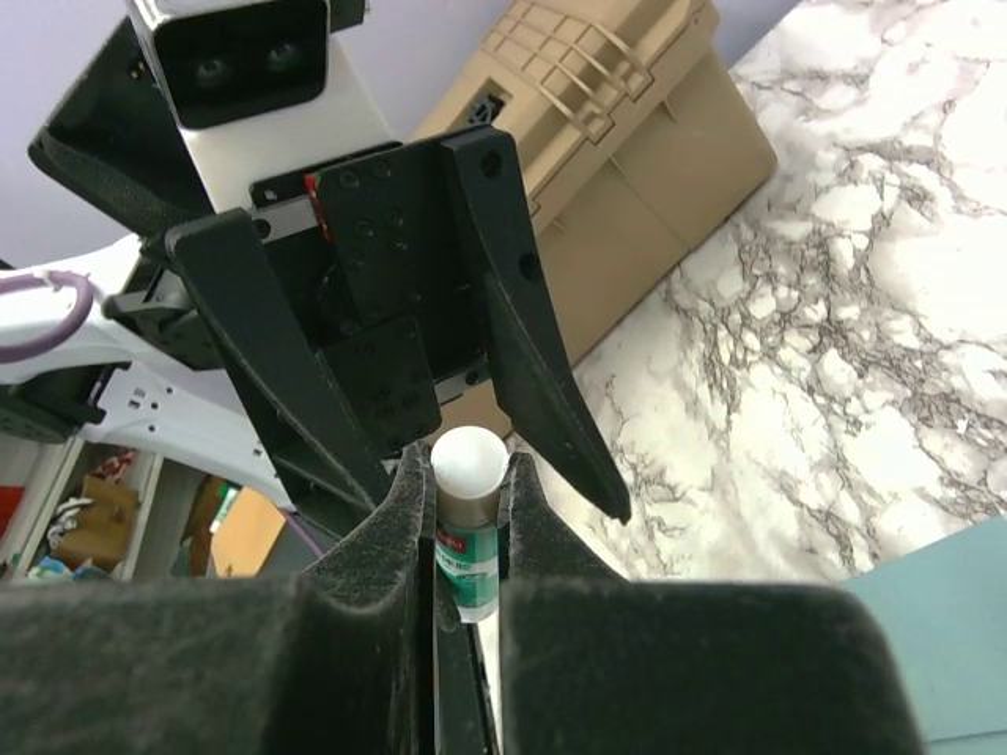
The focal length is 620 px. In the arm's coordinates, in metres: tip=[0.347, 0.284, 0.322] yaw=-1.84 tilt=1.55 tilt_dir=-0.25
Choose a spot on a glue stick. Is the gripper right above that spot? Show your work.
Glue stick: at (469, 456)
Spot straight below the gripper: (882, 681)
Gap right in the image ~ 0.008 m (as if seen from straight overhead; perspective puts the point's pixel left of the landing spot)
Gap up in the image ~ -0.008 m (as if seen from straight overhead; perspective puts the point's pixel above the landing spot)
Image right, in the arm's axes = (cos(yaw), sin(yaw)) = (cos(-1.84), sin(-1.84)) = (-0.266, -0.964)
Image up, in the arm's axes = (-sin(yaw), cos(yaw)) = (0.964, -0.266)
Move = gap right * image right + gap up * image up = 0.008 * (-0.266, -0.964) + (-0.008) * (0.964, -0.266) = (-0.010, -0.006) m
New position = tip + move = (0.347, 0.284) + (-0.010, -0.006) = (0.337, 0.278) m
Length of the move = sqrt((-0.010)**2 + (-0.006)**2) = 0.012 m
Lined up (within 0.02 m)? 0.012 < 0.02, so yes
